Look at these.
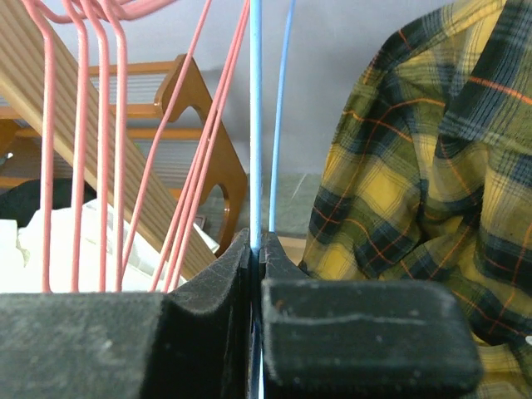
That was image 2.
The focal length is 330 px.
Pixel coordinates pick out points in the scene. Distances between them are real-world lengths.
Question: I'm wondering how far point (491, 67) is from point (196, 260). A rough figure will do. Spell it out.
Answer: three hundred twenty-five millimetres

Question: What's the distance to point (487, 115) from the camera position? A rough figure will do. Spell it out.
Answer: one hundred seventy millimetres

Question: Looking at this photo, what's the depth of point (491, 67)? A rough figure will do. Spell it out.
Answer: one hundred sixty-seven millimetres

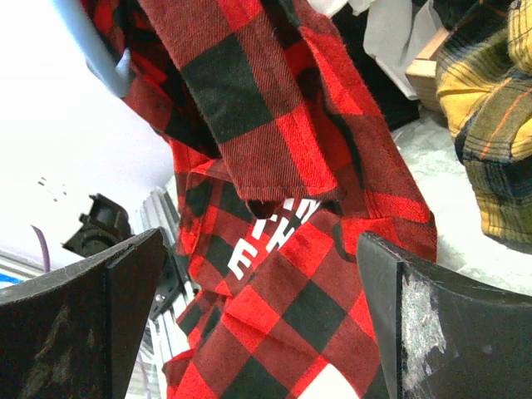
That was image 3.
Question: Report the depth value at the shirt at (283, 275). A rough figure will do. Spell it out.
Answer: two hundred fifty-five millimetres

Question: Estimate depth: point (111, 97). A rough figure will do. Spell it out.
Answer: six hundred eighty-one millimetres

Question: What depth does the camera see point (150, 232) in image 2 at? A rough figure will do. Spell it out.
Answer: two hundred ninety-seven millimetres

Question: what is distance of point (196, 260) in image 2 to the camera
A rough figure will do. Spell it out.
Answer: three hundred seventy-nine millimetres

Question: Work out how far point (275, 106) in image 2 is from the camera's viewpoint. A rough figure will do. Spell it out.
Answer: five hundred forty-two millimetres

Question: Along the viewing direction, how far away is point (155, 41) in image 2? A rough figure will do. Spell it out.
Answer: four hundred forty-three millimetres

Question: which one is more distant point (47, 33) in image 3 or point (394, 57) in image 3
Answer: point (47, 33) in image 3

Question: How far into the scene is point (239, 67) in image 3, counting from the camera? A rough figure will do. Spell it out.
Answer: one hundred sixty-one millimetres

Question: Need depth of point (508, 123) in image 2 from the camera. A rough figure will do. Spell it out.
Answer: one hundred sixty-five millimetres

